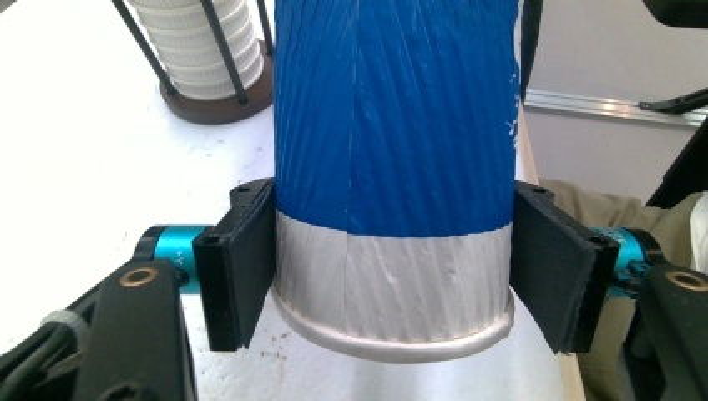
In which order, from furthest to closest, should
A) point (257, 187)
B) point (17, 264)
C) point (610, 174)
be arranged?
point (610, 174), point (17, 264), point (257, 187)

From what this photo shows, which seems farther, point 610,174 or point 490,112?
point 610,174

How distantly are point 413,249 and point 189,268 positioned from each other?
0.051 meters

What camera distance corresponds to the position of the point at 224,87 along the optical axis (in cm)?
28.4

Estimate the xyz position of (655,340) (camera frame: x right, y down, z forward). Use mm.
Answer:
(51, 24, 61)

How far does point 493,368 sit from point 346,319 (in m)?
0.143

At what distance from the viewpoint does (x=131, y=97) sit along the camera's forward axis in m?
0.316

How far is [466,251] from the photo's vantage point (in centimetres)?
7.8

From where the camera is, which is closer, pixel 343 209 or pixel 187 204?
pixel 343 209

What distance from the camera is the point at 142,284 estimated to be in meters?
0.067

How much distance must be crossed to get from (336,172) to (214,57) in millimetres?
233

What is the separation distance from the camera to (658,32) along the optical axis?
51.77 inches

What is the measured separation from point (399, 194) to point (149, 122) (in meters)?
0.292

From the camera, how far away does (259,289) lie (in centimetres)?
8.9

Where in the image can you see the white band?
(393,276)

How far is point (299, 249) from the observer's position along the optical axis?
0.275ft

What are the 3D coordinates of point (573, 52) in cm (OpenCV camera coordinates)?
(77.5, -52.1, 127.1)

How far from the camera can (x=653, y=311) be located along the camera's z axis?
0.202ft
